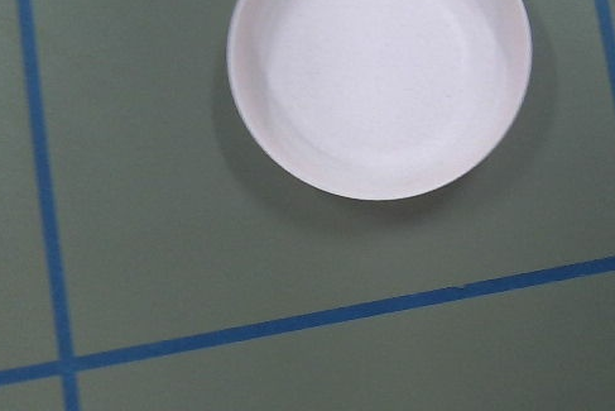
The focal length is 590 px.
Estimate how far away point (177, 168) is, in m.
0.41
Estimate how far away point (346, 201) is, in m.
0.42
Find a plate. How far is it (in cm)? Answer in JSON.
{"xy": [380, 58], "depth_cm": 42.0}
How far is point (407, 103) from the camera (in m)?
0.42
